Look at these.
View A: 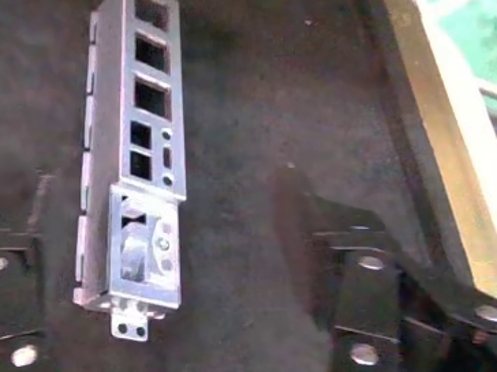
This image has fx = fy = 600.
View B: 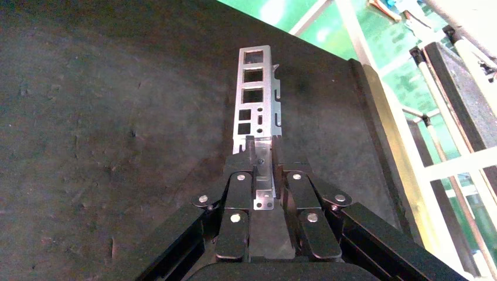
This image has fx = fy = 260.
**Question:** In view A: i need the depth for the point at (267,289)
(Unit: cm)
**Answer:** About 24.5 centimetres.

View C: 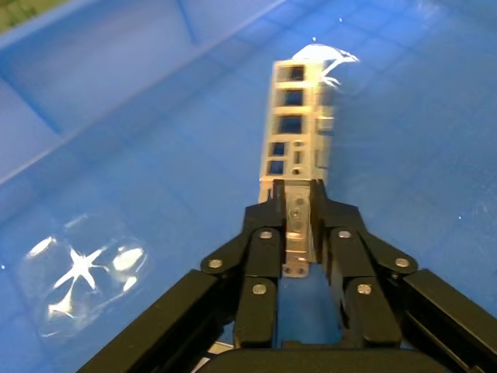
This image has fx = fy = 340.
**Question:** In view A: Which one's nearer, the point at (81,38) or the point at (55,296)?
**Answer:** The point at (55,296).

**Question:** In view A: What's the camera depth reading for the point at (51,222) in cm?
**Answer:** About 18.8 centimetres.

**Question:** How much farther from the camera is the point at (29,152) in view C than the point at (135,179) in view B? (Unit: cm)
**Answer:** 9.2 centimetres.

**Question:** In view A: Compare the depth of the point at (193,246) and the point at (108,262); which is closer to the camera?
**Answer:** The point at (108,262).

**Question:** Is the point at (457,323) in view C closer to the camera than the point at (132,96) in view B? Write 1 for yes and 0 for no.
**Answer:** 1

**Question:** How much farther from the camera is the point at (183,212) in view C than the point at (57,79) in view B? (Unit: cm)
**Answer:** 5.4 centimetres.

